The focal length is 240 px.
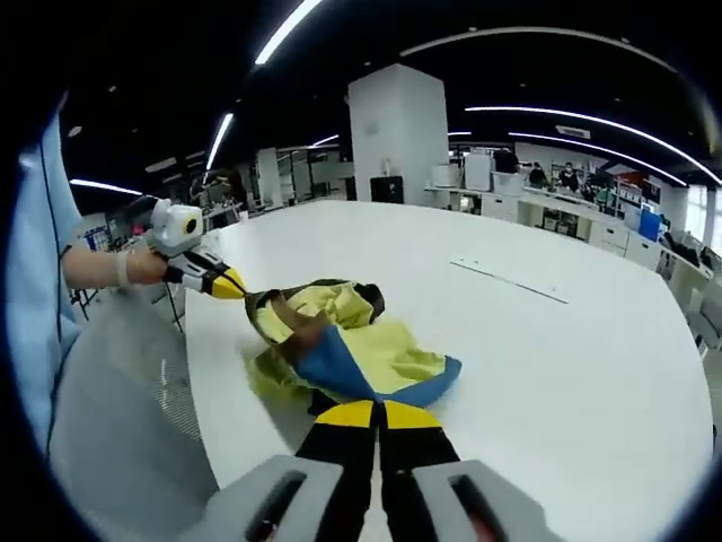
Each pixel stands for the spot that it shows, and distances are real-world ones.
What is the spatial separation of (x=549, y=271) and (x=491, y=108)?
16.280 feet

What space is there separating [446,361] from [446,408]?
0.054 metres

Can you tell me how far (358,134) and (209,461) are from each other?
355.9 centimetres

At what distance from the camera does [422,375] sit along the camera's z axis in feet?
0.782

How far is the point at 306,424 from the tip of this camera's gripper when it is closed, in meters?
0.137

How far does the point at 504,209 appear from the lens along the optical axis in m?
1.935

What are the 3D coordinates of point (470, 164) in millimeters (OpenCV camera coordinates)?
(998, -1283, 2050)

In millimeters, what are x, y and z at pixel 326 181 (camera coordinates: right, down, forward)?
(-1254, -2895, 5814)

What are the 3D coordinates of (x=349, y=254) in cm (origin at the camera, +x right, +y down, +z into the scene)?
(-6.5, -9.3, 62.8)

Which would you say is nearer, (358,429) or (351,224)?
(358,429)

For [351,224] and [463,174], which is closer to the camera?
[351,224]

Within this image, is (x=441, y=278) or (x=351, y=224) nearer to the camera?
(x=441, y=278)

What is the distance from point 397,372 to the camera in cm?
24.2

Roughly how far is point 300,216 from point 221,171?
17.469 feet

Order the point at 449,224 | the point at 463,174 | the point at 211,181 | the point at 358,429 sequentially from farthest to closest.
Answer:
the point at 211,181
the point at 463,174
the point at 449,224
the point at 358,429

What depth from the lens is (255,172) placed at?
5.059 meters

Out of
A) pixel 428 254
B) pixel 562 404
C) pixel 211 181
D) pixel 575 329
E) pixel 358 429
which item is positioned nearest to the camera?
pixel 358 429

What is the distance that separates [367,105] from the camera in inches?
99.29

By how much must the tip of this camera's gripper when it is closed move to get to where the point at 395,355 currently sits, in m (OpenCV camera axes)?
(0.013, 0.019, 0.133)

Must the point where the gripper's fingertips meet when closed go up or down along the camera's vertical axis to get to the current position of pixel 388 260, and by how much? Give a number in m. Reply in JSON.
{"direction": "up", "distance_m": 0.126}

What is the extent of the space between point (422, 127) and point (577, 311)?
3059mm

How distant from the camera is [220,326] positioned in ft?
1.187

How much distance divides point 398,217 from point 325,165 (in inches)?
225.19

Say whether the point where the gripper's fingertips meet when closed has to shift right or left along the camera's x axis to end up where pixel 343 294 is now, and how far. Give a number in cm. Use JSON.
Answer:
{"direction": "left", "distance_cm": 5.0}

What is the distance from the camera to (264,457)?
166mm

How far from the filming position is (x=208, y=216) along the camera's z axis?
3.964 m

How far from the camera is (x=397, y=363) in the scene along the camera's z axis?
0.824 ft
